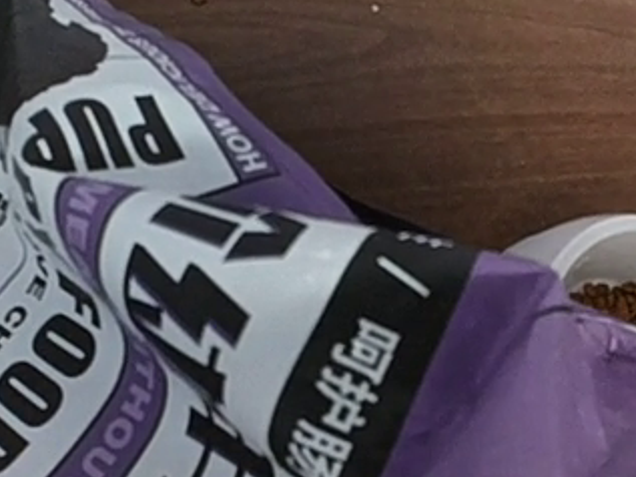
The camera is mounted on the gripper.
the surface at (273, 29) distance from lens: 36.0 centimeters
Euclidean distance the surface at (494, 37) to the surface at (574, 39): 5.8 centimeters
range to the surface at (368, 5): 37.5 centimeters
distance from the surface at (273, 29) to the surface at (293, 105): 4.9 centimeters
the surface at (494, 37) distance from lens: 38.2 centimeters
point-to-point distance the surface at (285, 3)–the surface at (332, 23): 2.9 centimeters
